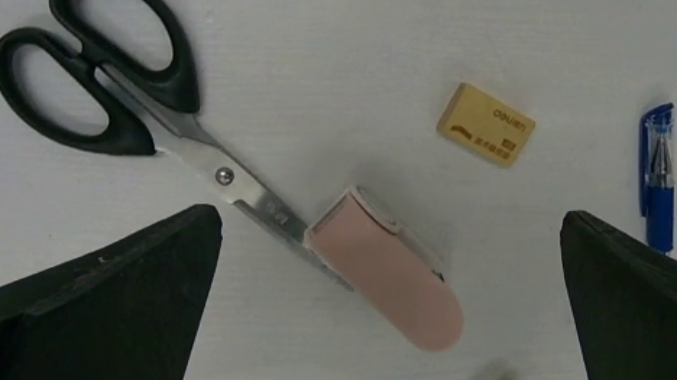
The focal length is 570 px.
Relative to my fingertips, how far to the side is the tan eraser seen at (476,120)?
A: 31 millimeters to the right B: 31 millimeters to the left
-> A
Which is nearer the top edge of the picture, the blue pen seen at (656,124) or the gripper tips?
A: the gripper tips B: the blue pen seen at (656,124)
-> B
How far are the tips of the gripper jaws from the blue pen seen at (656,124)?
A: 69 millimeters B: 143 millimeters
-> B
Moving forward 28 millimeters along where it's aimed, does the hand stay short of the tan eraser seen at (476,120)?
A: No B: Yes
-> B
